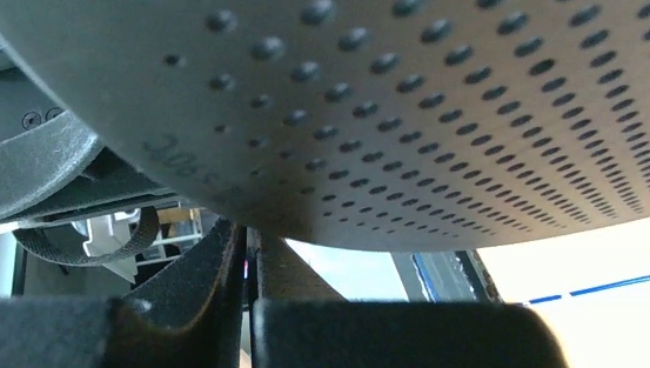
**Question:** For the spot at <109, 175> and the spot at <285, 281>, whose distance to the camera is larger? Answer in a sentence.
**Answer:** Checking the spot at <109, 175> against the spot at <285, 281>, the farther from the camera turns out to be the spot at <109, 175>.

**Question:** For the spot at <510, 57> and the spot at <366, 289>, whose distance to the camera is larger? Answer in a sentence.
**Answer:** Checking the spot at <510, 57> against the spot at <366, 289>, the farther from the camera turns out to be the spot at <366, 289>.

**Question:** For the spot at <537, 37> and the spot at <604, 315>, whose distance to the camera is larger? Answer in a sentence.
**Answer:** Checking the spot at <537, 37> against the spot at <604, 315>, the farther from the camera turns out to be the spot at <604, 315>.

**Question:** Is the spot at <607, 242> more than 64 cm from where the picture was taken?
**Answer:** No.

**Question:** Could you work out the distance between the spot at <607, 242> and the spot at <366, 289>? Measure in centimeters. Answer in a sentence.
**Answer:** Taking depth into account, the spot at <607, 242> and the spot at <366, 289> are 41.3 cm apart.

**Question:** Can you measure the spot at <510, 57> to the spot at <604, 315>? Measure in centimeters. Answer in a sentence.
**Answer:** The distance separating the spot at <510, 57> and the spot at <604, 315> is roughly 24.8 cm.

